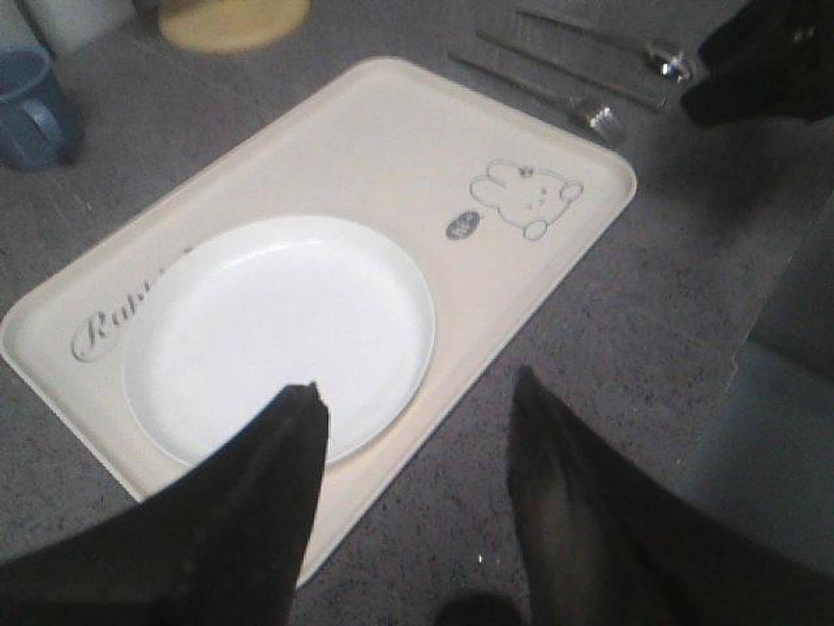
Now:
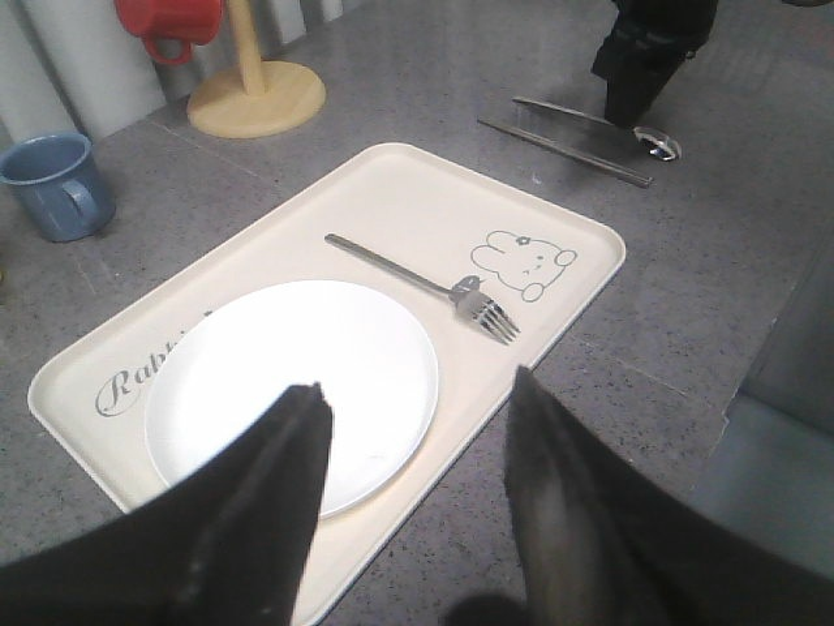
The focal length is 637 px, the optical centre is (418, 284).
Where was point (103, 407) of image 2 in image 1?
[79, 352]
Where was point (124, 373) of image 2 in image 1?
[100, 315]
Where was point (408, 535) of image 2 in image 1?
[402, 488]
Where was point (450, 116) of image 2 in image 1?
[447, 29]
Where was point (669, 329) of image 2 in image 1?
[678, 269]
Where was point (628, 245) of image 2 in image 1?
[639, 177]
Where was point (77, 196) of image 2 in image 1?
[39, 118]
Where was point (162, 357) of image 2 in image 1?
[140, 298]
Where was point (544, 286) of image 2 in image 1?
[547, 223]
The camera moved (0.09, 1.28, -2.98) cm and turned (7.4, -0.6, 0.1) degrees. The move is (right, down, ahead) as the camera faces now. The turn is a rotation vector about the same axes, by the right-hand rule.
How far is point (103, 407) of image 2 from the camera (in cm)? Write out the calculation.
Match in image 1: (79, 352)
Lens distortion: small
Corrected for the turn = (79, 352) rotated by (-7.4, 0.6, -0.1) degrees = (80, 437)
Shift in y = 437 - 407 = 30 px
Pixels from centre = 437 - 284 = 153 px
Depth = (focal length × move down - pixels from centre × move ahead) / shift = (637 × 1.28 - 153 × (-2.98)) / 30 = (815.36 - (-455.94)) / 30 = 1271.3 / 30 = 42.4 cm
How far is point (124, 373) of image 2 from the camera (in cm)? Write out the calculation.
Match in image 1: (100, 315)
Lens distortion: small
Corrected for the turn = (100, 315) rotated by (-7.4, 0.6, -0.1) degrees = (104, 399)
Shift in y = 399 - 373 = 26 px
Pixels from centre = 399 - 284 = 115 px
Depth = (focal length × move down - pixels from centre × move ahead) / shift = (637 × 1.28 - 115 × (-2.98)) / 26 = (815.36 - (-342.7)) / 26 = 1158.06 / 26 = 44.5 cm
